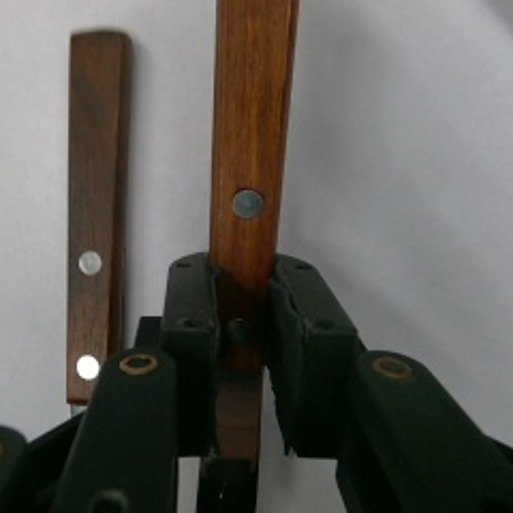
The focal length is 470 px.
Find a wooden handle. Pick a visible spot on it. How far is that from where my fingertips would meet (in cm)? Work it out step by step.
Where the fingertips would meet: pixel (228, 283), depth ≈ 11.2 cm
Wooden handle: pixel (99, 48), depth ≈ 11.9 cm
Forward = object depth - fingertip depth = 11.9 - 11.2 = 0.7 cm
Right of the fingertips ≈ -3.3 cm
Down from the fingertips ≈ -6.0 cm
Distance = √(forward² + right² + down²) = √(0.7² + (-3.3)² + (-6.0)²) = 6.9 cm
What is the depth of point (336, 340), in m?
0.07
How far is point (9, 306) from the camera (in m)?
0.13
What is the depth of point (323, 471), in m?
0.12
